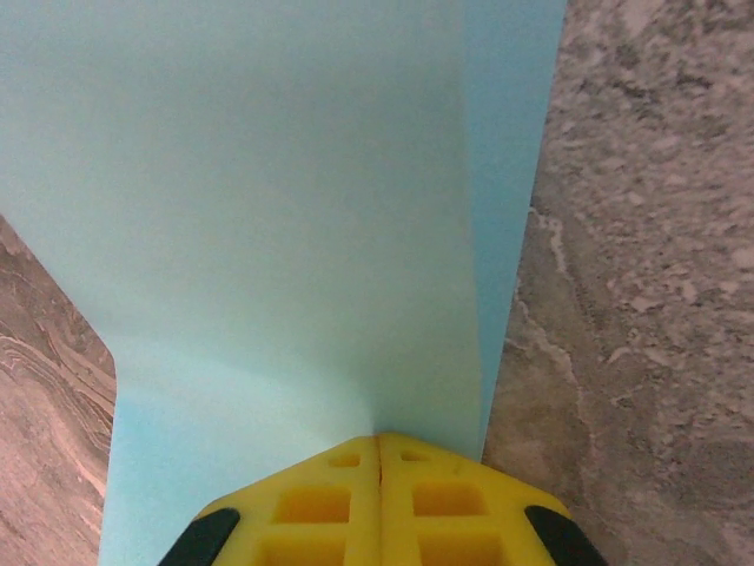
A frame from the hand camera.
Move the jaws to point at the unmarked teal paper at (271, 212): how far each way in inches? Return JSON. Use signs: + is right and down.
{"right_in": -0.8, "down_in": -1.9}
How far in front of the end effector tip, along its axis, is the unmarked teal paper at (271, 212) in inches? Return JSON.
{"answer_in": 0.6}
